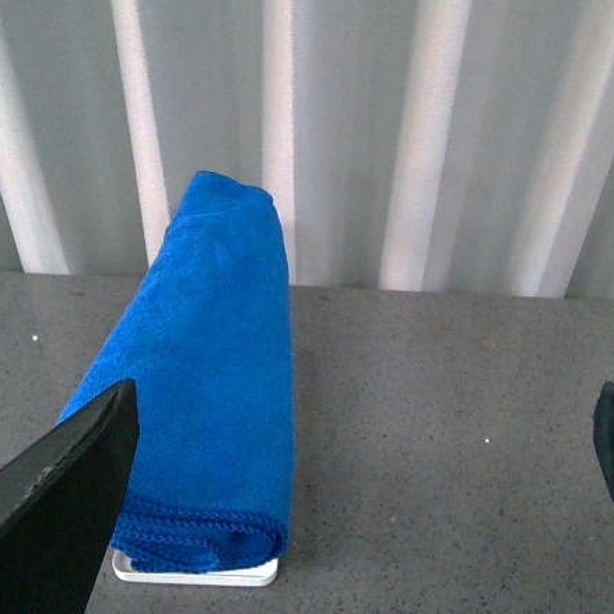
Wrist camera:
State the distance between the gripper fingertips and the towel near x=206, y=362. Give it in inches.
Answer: 9.5 in
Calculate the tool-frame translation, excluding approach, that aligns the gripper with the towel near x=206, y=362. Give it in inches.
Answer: 2.8 in to the left, 5.4 in down
